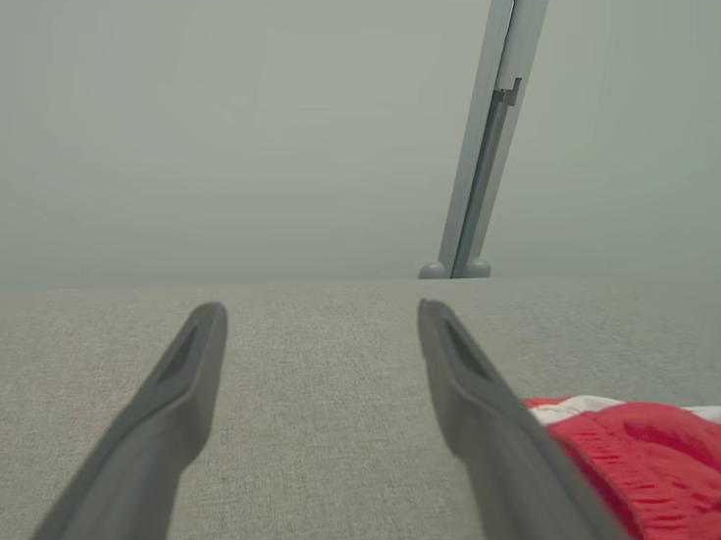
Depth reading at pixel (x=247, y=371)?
About 0.275 metres.
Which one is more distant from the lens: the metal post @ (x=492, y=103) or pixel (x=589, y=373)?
The metal post @ (x=492, y=103).
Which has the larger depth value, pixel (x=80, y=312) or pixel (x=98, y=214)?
Pixel (x=98, y=214).
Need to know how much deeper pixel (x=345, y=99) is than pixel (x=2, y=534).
About 0.417 metres.
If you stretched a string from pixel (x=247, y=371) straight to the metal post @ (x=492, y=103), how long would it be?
About 0.532 metres.
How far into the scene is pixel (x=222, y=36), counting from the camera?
About 0.522 metres.
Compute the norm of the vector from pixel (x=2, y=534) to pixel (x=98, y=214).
About 0.470 metres.
